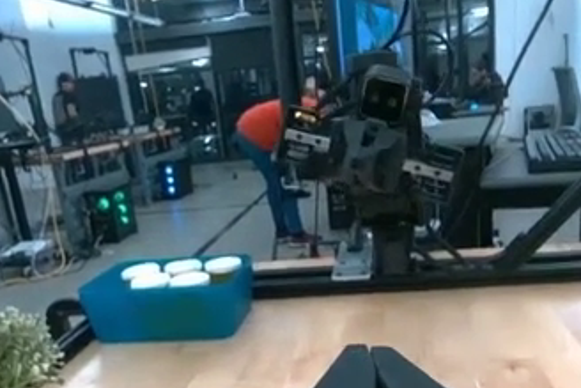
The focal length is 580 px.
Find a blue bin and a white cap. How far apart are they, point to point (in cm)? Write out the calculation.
Blue bin: at (179, 314), depth ≈ 64.3 cm
White cap: at (192, 279), depth ≈ 65.2 cm
Offset in the image plane ≈ 4.1 cm
Depth offset = 65.2 - 64.3 = 0.9 cm
Total distance = √(offset in the image plane² + depth offset²) = √(4.1² + 0.9²) = 4.2 cm
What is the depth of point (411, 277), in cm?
73.8
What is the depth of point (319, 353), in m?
0.589
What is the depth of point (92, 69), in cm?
431.4
